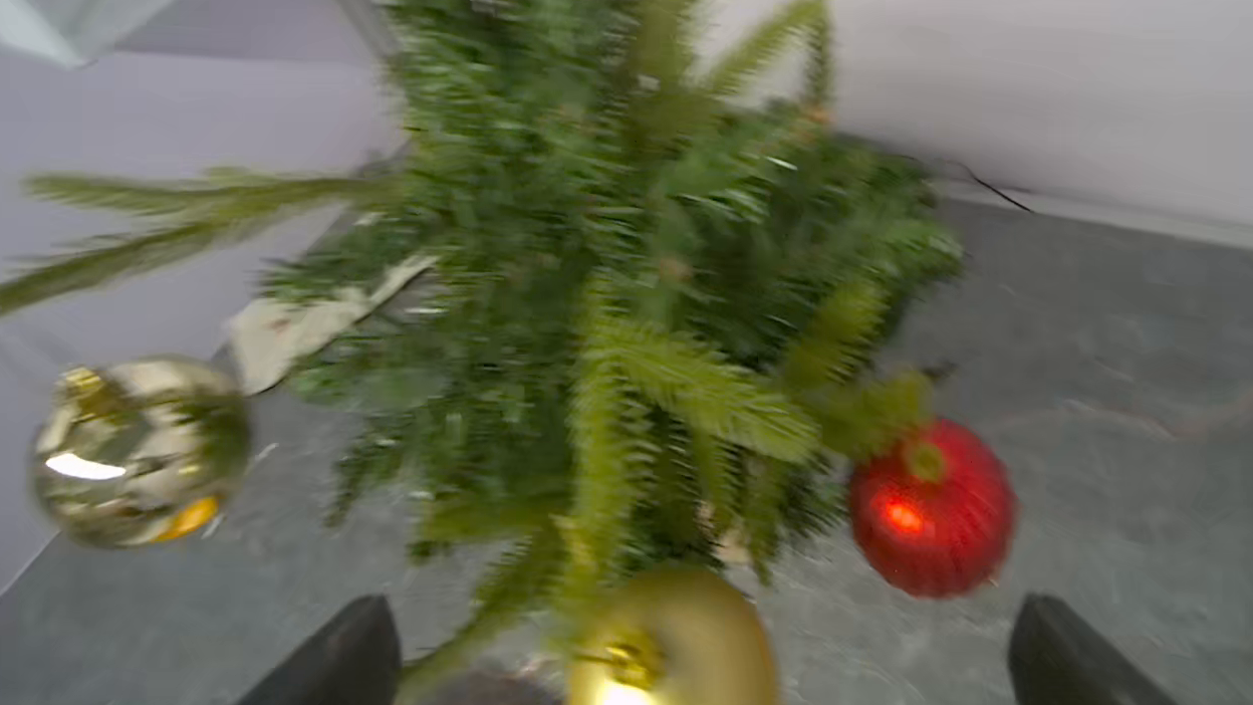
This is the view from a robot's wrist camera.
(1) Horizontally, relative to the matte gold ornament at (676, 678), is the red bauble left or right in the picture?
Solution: right
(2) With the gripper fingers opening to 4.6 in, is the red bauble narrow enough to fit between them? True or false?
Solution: True.
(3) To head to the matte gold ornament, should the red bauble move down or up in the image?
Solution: down
